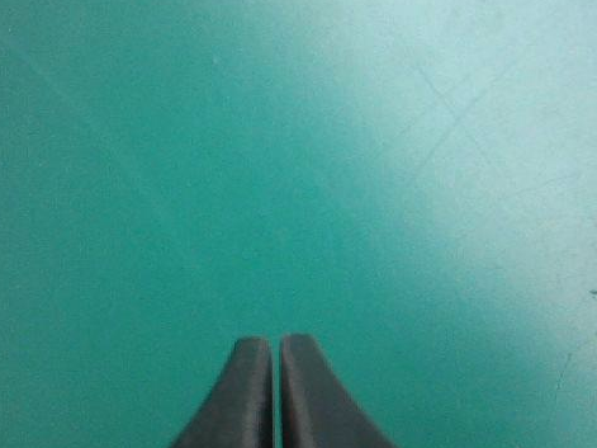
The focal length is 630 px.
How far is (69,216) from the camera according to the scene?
367 mm

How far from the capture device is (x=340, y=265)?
0.31 metres

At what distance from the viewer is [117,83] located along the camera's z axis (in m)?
0.37

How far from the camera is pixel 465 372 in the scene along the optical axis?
282 millimetres

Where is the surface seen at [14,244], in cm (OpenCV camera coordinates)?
(-17.3, 1.2, 37.7)

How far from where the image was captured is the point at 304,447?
0.263 feet

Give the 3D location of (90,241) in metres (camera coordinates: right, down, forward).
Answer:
(-0.120, 0.010, 0.359)

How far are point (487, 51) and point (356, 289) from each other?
0.13m

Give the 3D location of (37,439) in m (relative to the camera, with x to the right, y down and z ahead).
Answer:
(-0.147, 0.121, 0.350)

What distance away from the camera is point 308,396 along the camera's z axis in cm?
9.2

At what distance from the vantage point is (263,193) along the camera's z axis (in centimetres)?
32.8

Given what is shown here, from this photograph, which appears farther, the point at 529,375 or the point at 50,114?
the point at 50,114

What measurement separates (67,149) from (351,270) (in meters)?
0.19

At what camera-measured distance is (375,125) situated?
314 mm

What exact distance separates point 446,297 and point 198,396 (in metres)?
0.14

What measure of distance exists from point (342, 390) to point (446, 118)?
23.0 centimetres

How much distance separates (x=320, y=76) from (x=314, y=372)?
9.81 inches

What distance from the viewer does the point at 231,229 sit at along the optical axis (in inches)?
13.02

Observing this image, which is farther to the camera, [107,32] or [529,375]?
[107,32]

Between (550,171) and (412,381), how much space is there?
112 mm
